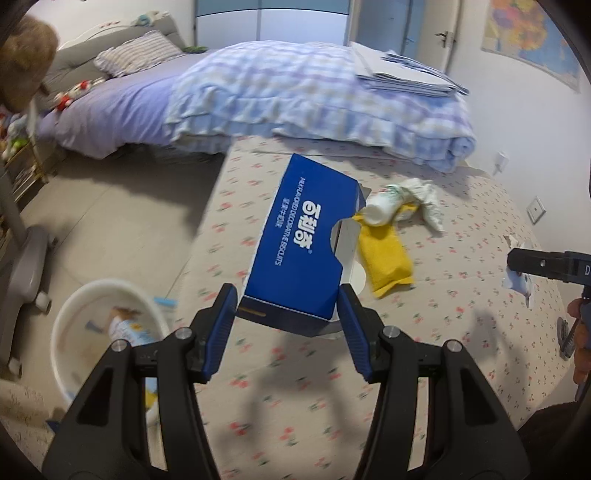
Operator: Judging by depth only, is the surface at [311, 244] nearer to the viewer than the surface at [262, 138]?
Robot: Yes
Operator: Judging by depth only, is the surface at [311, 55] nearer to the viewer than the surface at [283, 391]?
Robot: No
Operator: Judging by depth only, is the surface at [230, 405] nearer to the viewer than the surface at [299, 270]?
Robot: No
